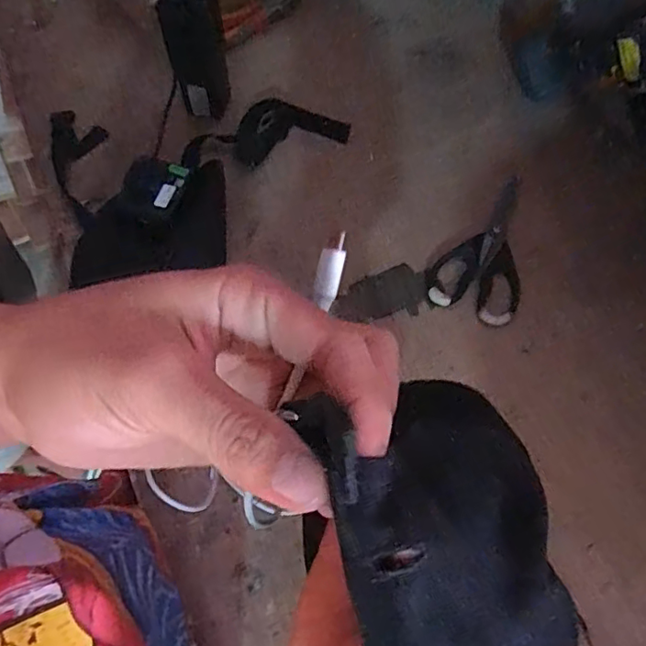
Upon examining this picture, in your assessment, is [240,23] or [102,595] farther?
[240,23]

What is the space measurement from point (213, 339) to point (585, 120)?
26.80 inches

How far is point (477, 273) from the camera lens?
63.5 centimetres

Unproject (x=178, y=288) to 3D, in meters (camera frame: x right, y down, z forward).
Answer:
(-0.047, -0.011, 0.180)

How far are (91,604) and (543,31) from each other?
0.818 metres

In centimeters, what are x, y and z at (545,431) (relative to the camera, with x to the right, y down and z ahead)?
(22.7, 11.1, 56.6)

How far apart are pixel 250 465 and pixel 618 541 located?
497mm

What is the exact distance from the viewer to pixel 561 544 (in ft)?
1.707

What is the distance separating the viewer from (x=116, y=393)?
15.7 centimetres

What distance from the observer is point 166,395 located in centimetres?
15.5

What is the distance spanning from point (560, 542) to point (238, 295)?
1.553ft

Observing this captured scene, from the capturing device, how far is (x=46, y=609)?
270 millimetres

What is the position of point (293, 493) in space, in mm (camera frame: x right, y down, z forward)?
(-8, 47, 153)

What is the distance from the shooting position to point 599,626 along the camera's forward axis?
477 mm

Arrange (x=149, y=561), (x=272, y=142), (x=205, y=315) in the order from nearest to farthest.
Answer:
(x=205, y=315), (x=149, y=561), (x=272, y=142)

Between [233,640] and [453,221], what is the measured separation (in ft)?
1.646

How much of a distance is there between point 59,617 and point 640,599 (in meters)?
0.475

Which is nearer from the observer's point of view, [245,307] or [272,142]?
[245,307]

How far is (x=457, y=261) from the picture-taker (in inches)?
25.33

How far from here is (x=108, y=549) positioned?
1.299ft

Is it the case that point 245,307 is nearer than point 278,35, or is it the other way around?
point 245,307

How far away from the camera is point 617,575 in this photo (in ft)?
1.650

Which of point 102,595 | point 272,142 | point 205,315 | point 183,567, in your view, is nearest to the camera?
point 205,315
